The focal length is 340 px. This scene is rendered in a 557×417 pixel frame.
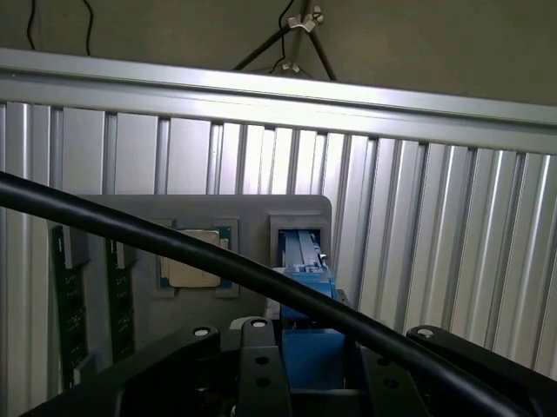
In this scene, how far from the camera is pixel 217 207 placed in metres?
0.254

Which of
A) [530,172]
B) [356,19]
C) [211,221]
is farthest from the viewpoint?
[356,19]

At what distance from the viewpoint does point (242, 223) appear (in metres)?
0.257

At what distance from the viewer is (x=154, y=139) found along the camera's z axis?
25.5cm

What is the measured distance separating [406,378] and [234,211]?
0.191 m

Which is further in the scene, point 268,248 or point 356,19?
point 356,19

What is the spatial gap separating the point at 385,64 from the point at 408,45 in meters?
0.103

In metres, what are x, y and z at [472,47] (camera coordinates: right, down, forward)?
(0.657, -0.559, 1.146)

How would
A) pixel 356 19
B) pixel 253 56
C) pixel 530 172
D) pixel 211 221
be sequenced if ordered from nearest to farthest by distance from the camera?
pixel 211 221 < pixel 530 172 < pixel 253 56 < pixel 356 19

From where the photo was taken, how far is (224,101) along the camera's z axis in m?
0.257

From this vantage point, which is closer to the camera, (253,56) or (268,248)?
(268,248)

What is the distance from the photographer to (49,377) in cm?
27.3

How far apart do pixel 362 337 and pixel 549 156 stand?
0.929ft

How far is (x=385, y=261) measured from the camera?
0.274m

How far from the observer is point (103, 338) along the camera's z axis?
0.816 feet

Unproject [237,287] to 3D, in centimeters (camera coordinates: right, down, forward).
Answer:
(-3.0, 5.6, 25.4)

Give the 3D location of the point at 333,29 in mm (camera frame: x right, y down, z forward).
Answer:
(183, -604, 1119)

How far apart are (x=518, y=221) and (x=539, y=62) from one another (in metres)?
1.238

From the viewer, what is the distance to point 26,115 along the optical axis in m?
0.249

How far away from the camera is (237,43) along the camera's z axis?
3.544ft

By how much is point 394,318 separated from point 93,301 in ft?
0.777

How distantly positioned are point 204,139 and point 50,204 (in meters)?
0.195

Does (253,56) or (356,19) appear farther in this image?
(356,19)
